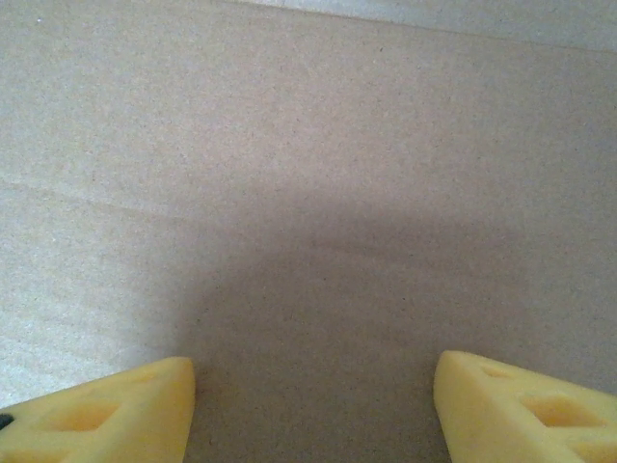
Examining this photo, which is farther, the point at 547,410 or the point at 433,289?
the point at 433,289

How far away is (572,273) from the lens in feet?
0.312

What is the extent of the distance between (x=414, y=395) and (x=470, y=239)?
4.2 centimetres

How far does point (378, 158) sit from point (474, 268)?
0.038 metres

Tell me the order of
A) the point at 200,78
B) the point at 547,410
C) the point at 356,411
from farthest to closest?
the point at 200,78 → the point at 356,411 → the point at 547,410

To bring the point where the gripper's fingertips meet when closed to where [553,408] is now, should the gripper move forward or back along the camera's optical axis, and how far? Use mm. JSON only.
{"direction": "back", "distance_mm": 23}

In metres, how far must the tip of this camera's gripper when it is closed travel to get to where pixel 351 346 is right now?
0.011

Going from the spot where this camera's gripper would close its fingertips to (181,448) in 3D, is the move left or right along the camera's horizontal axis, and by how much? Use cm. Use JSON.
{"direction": "left", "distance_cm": 3.1}

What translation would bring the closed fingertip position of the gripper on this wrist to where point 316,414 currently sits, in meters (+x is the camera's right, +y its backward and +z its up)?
(0.000, -0.001, -0.010)

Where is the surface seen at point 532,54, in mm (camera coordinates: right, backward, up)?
(63, -106, 51)

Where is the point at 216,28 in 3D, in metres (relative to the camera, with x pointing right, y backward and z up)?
(-0.028, -0.116, 0.064)

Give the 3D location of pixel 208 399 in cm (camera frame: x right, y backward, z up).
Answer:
(-2.5, -9.7, -4.2)

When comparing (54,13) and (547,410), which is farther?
(54,13)

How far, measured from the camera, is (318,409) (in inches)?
3.71

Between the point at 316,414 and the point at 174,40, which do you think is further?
the point at 174,40

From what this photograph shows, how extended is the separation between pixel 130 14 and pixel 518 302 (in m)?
0.142

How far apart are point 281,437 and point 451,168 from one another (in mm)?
82

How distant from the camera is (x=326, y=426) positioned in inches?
3.68

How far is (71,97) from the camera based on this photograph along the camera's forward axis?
0.381 feet

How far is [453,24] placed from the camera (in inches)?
4.33

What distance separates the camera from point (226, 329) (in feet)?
0.327

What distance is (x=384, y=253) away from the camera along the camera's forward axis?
0.100 m

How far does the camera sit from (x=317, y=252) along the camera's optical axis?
10.1 cm

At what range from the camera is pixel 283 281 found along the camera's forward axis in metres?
0.101

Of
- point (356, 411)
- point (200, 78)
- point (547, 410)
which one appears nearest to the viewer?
point (547, 410)

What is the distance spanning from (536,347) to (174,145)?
110 mm

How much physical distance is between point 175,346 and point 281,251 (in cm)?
3.8
